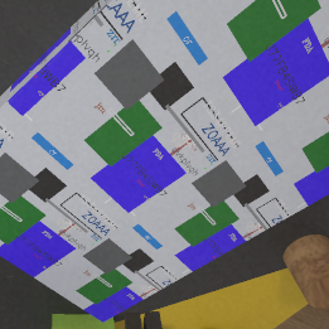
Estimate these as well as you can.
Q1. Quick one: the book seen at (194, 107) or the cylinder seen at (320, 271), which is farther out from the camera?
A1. cylinder

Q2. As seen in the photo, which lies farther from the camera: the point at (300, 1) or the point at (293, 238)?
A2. point at (293, 238)

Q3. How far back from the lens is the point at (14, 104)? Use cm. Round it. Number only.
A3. 18

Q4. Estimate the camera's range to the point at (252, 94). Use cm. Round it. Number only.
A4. 21

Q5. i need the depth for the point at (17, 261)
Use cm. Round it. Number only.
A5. 23

